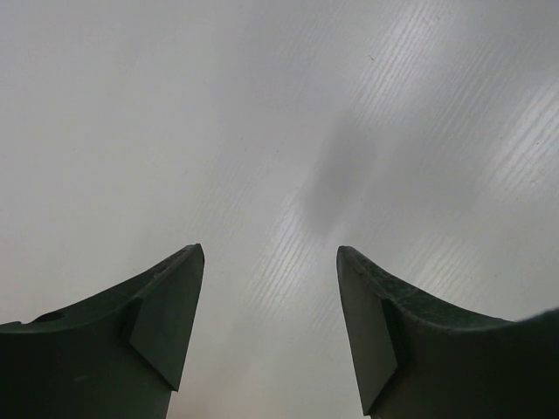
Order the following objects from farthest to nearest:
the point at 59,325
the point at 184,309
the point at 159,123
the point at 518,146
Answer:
the point at 159,123, the point at 518,146, the point at 184,309, the point at 59,325

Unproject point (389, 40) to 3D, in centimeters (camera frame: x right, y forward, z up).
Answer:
(7.7, 24.2, 12.0)

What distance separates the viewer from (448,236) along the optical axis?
246 millimetres

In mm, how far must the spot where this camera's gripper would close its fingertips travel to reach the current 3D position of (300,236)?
124

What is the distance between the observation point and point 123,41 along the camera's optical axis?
0.959 ft

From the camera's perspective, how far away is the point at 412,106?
0.24 m

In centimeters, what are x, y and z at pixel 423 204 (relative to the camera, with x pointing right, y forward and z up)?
(10.4, 24.8, 0.3)

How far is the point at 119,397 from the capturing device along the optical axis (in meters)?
0.07

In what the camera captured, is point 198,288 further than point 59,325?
Yes

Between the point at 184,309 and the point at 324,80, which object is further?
the point at 324,80

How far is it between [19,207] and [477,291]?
425 millimetres

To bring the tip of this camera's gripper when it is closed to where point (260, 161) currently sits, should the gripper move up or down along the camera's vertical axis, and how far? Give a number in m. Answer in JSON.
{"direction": "up", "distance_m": 0.054}

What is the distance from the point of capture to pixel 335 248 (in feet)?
0.87

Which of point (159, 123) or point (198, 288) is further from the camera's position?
point (159, 123)

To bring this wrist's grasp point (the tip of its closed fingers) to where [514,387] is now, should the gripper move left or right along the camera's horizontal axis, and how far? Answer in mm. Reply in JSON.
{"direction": "right", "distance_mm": 35}

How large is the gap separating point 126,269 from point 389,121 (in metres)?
0.26

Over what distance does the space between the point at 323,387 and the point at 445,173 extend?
0.647 feet

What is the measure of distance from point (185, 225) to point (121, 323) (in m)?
0.22

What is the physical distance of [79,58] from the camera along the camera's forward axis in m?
0.30

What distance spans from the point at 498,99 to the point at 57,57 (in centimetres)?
37.1

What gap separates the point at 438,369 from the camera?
0.06m

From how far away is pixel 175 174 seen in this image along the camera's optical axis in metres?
0.29

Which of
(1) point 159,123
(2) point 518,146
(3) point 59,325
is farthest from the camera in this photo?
(1) point 159,123

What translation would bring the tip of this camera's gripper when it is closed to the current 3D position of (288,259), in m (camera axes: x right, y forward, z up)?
(0.011, 0.126, -0.025)

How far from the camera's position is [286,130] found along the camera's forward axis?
0.27 meters

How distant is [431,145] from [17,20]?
15.23 inches

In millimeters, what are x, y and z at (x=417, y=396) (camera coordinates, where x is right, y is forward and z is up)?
(27, 67, -38)
